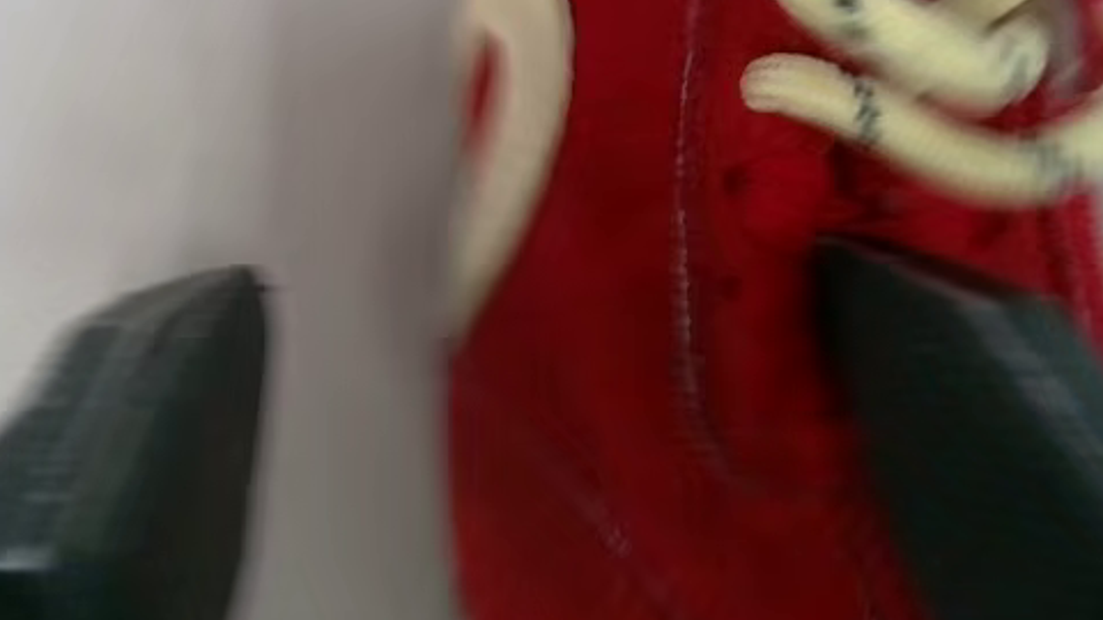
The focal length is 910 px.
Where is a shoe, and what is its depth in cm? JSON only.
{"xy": [747, 44], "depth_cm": 8.7}
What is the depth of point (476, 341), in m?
0.104
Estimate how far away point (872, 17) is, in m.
0.079
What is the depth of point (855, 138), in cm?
8.3
